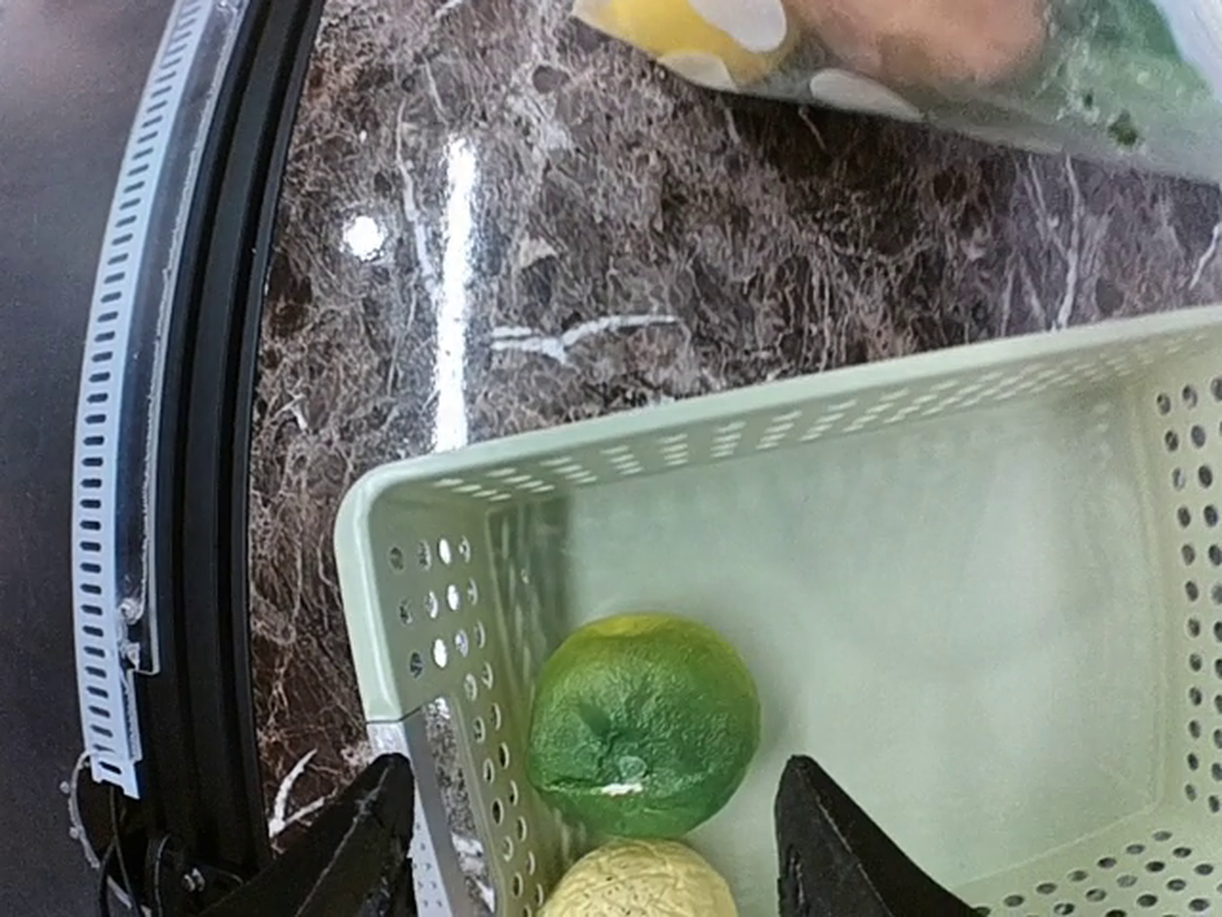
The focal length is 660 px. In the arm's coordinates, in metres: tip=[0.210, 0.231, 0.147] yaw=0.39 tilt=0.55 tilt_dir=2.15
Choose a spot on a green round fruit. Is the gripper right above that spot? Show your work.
Green round fruit: at (646, 702)
Going straight down, the gripper lands at: (632, 675)
Gap right in the image ≈ 0.005 m
Gap up in the image ≈ -0.007 m
Image right, in the arm's axes = (cos(yaw), sin(yaw)) = (cos(0.39), sin(0.39)) = (0.925, 0.380)
Image up, in the arm's axes = (-sin(yaw), cos(yaw)) = (-0.380, 0.925)
Move = gap right × image right + gap up × image up = 0.005 × (0.925, 0.380) + (-0.007) × (-0.380, 0.925) = (0.007, -0.005) m
New position = tip + move = (0.210, 0.231) + (0.007, -0.005) = (0.217, 0.226) m
Length of the move = √(0.007² + (-0.005)²) = 0.009 m
Lined up (within 0.02 m)? 0.009 < 0.02, so yes
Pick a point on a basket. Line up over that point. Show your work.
Basket: at (951, 553)
Going straight down, the gripper lands at: (632, 675)
Gap right in the image ≈ 0.114 m
Gap up in the image ≈ 0.028 m
Image right, in the arm's axes = (cos(yaw), sin(yaw)) = (cos(0.39), sin(0.39)) = (0.925, 0.380)
Image up, in the arm's axes = (-sin(yaw), cos(yaw)) = (-0.380, 0.925)
Move = gap right × image right + gap up × image up = 0.114 × (0.925, 0.380) + 0.028 × (-0.380, 0.925) = (0.095, 0.069) m
New position = tip + move = (0.210, 0.231) + (0.095, 0.069) = (0.305, 0.300) m
Length of the move = √(0.095² + 0.069²) = 0.117 m
Lined up before the move (within 0.02 m)? 0.117 ≥ 0.02, so no
